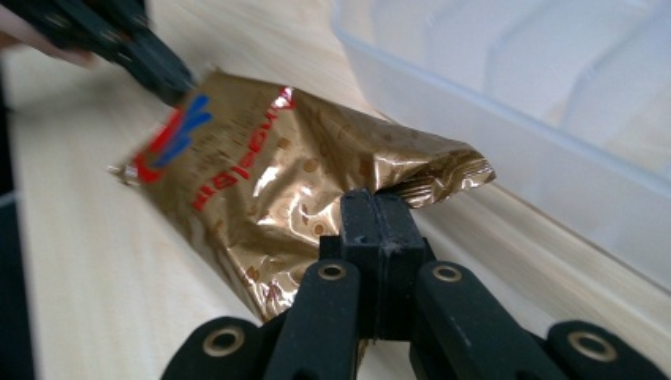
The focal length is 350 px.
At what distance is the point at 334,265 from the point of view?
0.073 m

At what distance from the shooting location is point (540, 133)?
0.096 m

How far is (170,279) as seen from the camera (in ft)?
0.535

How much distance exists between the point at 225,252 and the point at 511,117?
9.5cm

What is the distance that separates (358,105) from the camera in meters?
0.194

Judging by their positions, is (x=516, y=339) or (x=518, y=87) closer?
(x=516, y=339)

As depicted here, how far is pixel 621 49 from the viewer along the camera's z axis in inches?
6.50

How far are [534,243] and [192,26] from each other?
326 mm

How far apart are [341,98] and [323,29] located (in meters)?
0.079

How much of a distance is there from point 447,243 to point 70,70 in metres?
0.388

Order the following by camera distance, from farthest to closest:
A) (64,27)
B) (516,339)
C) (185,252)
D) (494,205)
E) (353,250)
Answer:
(64,27) → (185,252) → (494,205) → (353,250) → (516,339)

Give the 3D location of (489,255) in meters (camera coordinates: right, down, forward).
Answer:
(0.059, 0.025, 0.130)

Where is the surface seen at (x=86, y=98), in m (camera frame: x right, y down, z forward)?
(-0.212, -0.077, 0.291)

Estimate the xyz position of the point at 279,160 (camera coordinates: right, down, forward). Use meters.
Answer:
(-0.020, -0.010, 0.122)

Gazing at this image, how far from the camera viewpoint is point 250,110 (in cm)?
15.0

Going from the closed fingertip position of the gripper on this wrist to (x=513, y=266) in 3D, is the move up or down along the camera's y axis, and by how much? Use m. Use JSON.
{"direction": "down", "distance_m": 0.022}

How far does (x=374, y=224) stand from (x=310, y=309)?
1.19 inches

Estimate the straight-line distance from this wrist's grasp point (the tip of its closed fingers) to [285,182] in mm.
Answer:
27

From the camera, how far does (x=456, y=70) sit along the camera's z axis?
190mm

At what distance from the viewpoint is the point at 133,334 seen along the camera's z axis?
152 mm

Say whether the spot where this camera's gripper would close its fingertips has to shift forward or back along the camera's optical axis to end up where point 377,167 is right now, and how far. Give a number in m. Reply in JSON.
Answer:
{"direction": "back", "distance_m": 0.018}

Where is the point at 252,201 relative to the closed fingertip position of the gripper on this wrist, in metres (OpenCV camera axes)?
(-0.037, -0.002, 0.003)

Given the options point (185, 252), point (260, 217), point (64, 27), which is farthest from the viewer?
point (64, 27)

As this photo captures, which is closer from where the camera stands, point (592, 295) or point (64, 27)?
point (592, 295)

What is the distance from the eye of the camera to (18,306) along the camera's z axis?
0.597 ft

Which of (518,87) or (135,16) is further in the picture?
(135,16)

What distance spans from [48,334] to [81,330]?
1.9 centimetres
